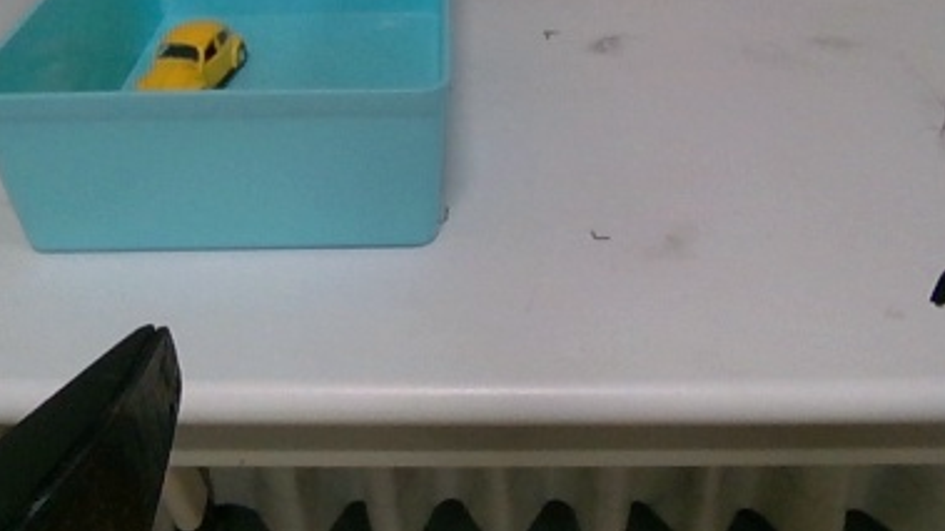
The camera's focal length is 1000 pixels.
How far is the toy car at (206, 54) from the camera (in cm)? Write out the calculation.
Physical size ~ 6.0 cm
Opposite edges: (155, 54), (245, 54)
Apparent size = 245 - 155 = 90 px
Distance from the camera = focal length * physical size / apparent size = 1000 * 6.0 / 90 = 66.7 cm
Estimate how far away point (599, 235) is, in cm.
53.6
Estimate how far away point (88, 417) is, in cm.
8.4
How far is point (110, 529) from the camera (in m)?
0.09
